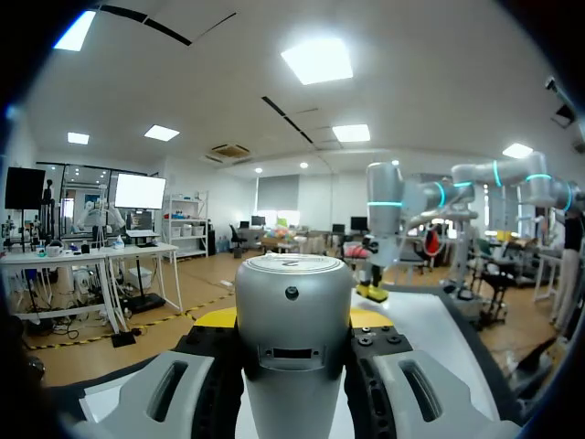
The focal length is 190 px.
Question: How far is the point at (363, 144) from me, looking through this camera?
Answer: ~11.6 feet

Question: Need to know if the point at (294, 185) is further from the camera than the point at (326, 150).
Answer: Yes

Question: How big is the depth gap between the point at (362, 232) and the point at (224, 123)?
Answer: ~6.5 feet

